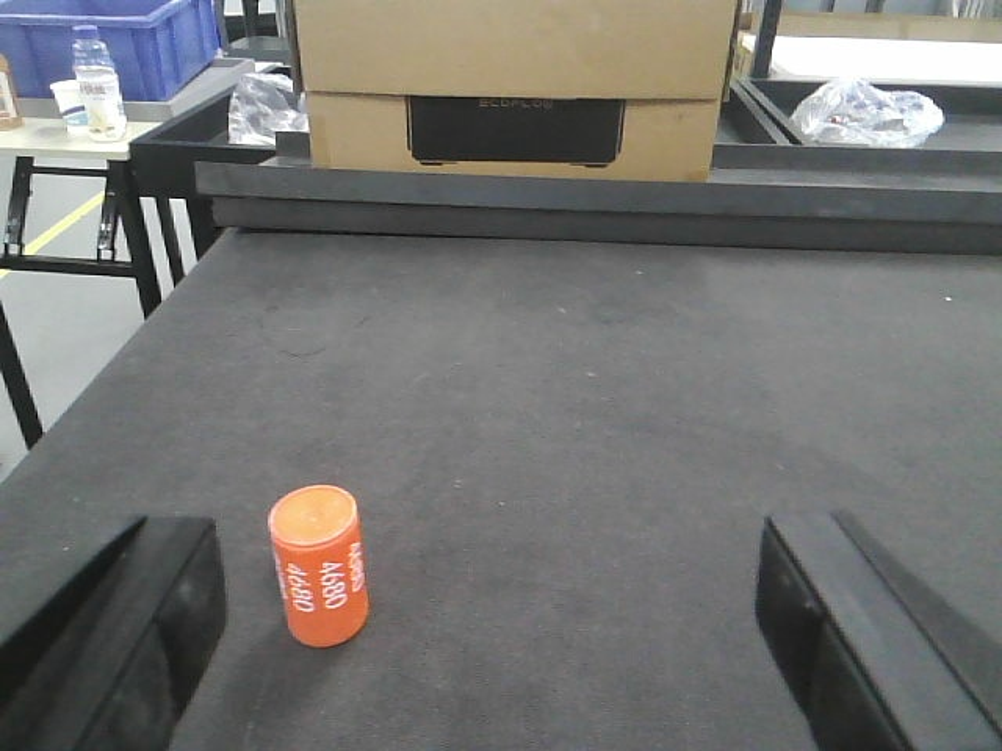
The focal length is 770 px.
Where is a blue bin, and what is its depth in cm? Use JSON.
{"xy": [162, 43], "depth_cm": 141.7}
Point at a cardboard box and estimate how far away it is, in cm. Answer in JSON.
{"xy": [472, 86], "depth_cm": 83.9}
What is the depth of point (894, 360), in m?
0.704
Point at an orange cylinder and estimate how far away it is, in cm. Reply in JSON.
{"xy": [315, 524], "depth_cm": 40.1}
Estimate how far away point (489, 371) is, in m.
0.672
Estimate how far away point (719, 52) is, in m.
0.827
